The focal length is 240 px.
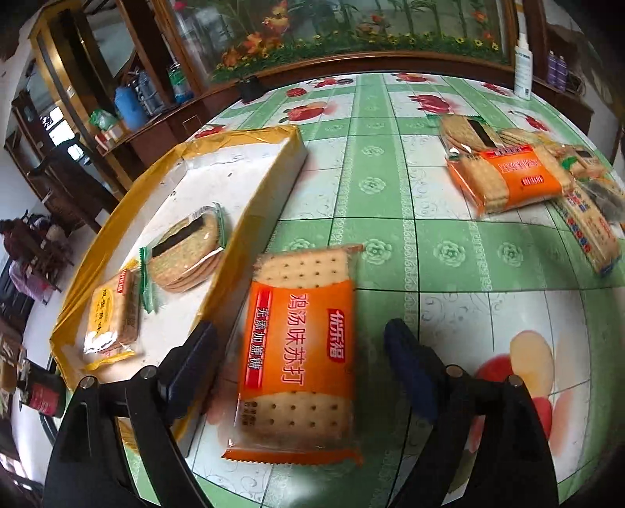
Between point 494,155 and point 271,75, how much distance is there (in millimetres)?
1227

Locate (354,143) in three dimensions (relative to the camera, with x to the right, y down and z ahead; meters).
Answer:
(0.058, -0.123, 0.238)

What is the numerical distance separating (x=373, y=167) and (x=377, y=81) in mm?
352

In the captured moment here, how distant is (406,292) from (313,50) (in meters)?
1.287

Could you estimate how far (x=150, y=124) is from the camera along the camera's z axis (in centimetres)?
110.4

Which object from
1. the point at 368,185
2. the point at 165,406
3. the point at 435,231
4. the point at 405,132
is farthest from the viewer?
the point at 405,132

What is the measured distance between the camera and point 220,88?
105.1 centimetres

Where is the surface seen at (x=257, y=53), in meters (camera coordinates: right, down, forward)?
(-0.226, -1.055, 0.909)

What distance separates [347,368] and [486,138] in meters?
0.249

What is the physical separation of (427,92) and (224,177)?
14.74 inches

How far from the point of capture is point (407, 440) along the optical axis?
81mm

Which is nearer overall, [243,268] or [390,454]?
[390,454]

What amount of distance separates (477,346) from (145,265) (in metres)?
0.256

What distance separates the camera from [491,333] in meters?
0.096

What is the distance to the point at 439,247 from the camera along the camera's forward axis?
0.455 ft

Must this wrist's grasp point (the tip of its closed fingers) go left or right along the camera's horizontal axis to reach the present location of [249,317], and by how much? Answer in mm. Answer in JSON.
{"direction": "left", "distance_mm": 28}

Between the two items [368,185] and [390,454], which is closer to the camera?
[390,454]

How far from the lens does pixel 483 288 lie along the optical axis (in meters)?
0.113

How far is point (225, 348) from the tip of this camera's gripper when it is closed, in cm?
5.1

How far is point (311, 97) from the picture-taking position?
1.276 feet

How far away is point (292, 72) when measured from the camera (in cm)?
95.3

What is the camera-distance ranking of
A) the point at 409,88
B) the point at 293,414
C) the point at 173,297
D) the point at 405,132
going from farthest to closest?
the point at 409,88 → the point at 405,132 → the point at 173,297 → the point at 293,414

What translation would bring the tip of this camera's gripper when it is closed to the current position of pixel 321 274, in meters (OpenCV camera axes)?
(0.012, -0.025, 0.006)

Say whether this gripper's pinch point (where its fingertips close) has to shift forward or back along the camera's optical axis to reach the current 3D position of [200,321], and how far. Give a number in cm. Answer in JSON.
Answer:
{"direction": "back", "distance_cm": 2.6}

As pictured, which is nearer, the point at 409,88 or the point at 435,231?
the point at 435,231

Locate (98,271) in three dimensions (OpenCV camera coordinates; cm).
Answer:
(-21.9, 1.6, 19.3)

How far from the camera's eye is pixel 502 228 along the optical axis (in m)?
0.129
